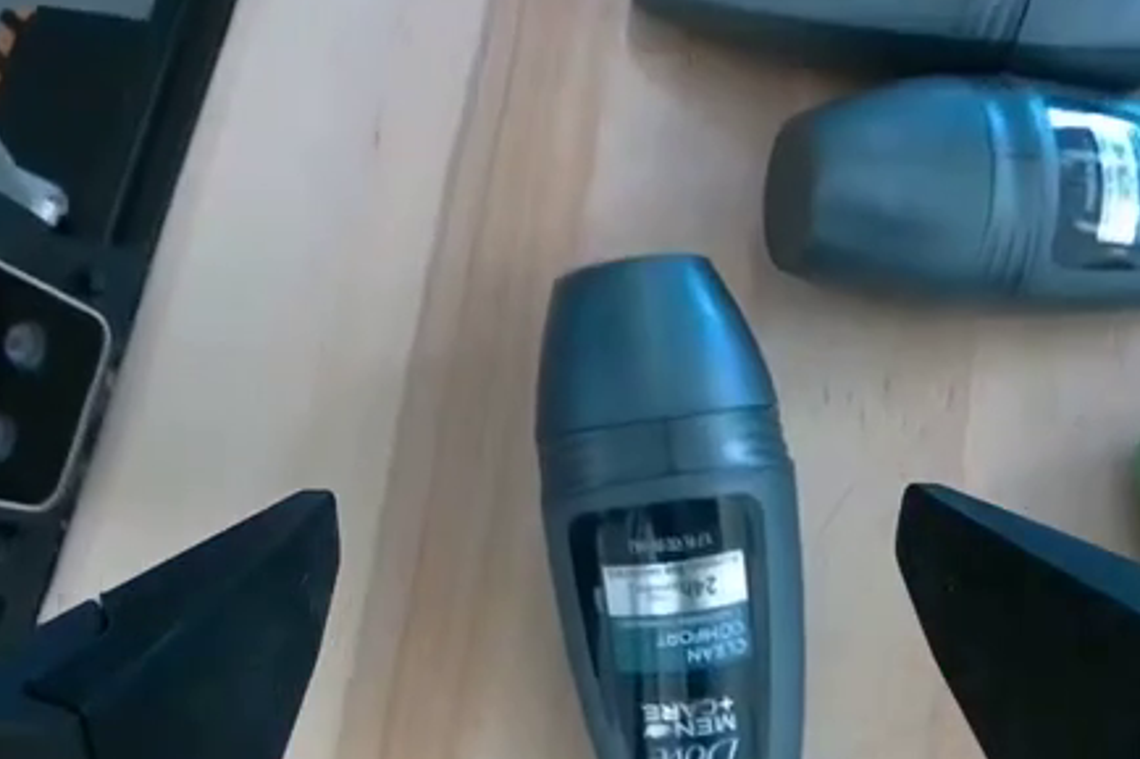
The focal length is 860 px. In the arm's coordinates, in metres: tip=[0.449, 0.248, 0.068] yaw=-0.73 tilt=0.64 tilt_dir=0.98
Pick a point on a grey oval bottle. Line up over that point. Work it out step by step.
Grey oval bottle: pixel (665, 539)
Going straight down, the gripper lands at: (642, 562)
Gap right in the image ≈ 0.004 m
Gap up in the image ≈ 0.003 m
Image right, in the arm's axes = (cos(yaw), sin(yaw)) = (cos(-0.73), sin(-0.73)) = (0.745, -0.667)
Image up, in the arm's axes = (-sin(yaw), cos(yaw)) = (0.667, 0.745)
Move = gap right * image right + gap up * image up = 0.004 * (0.745, -0.667) + 0.003 * (0.667, 0.745) = (0.005, 0.000) m
Target = tip + move = (0.449, 0.248) + (0.005, 0.000) = (0.454, 0.248) m
Distance to move = sqrt(0.005^2 + 0.000^2) = 0.005 m
Lined up before moving (within 0.02 m)? 0.005 < 0.02, so yes
